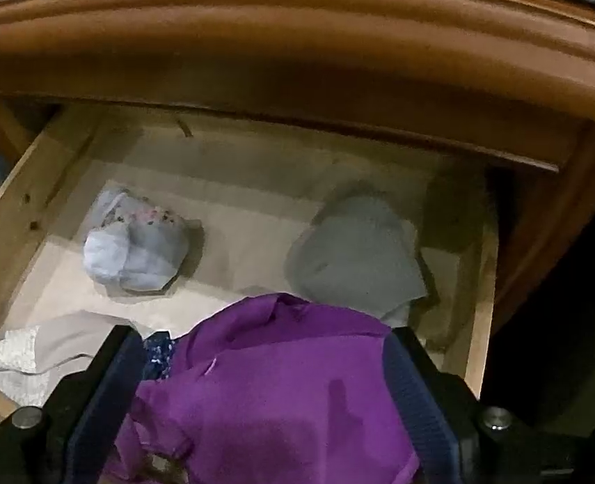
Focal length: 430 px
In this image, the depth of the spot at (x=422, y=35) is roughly 107 millimeters.
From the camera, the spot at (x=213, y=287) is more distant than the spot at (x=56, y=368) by 85 millimeters.
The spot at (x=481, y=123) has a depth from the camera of 159 millimeters.
